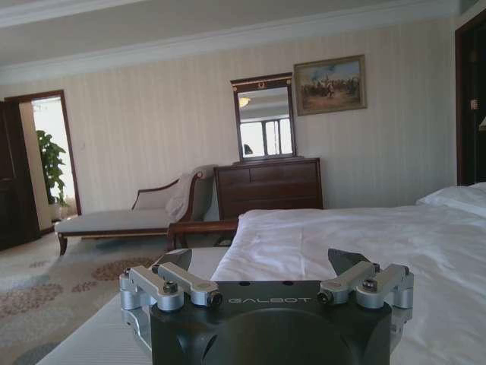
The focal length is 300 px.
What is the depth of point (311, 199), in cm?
323.4
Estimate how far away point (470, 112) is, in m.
3.189
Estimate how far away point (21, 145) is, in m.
4.259
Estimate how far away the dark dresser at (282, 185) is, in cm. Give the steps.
Physical size: about 114.0 cm
Edge pixels: (217, 192), (321, 181)
Size in the image = sqrt((321 - 217)^2 + (192 - 181)^2) = 105 px
Distance from the camera = focal length * physical size / size in the image = 300 * 114.0 / 105 = 325.7 cm
